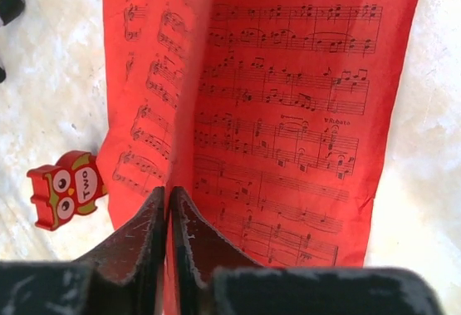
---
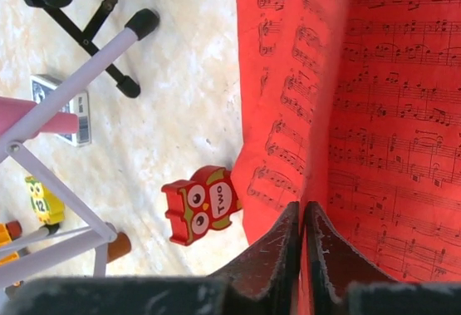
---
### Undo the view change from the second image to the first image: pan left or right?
Left

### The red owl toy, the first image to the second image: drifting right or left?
Right

